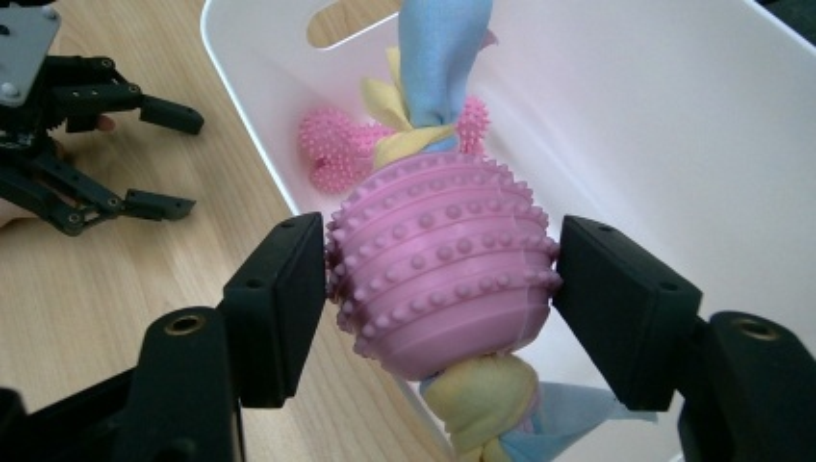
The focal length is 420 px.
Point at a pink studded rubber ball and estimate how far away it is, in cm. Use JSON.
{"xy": [439, 249], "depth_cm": 8.3}
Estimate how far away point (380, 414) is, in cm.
24.9
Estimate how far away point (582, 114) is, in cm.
26.1
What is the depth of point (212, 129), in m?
0.32
